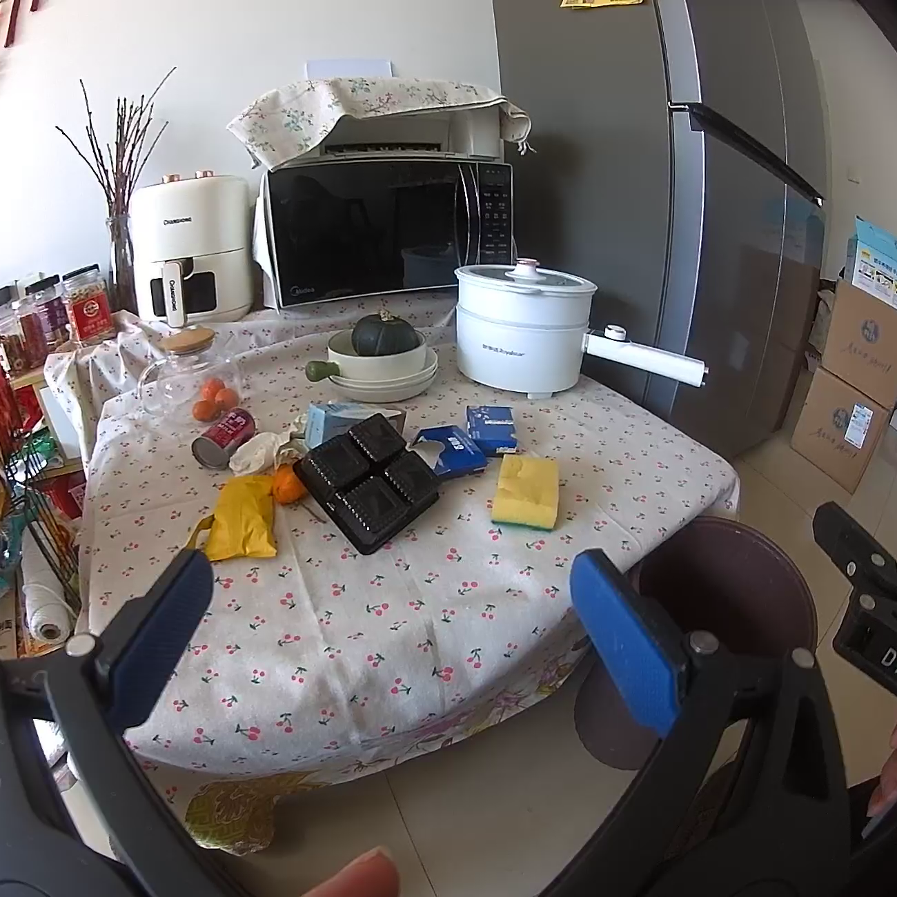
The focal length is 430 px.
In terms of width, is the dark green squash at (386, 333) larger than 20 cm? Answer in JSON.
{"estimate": false}
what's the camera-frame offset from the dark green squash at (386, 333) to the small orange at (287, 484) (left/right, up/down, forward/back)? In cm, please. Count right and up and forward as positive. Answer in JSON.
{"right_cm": -9.9, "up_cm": -19.9, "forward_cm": -18.5}
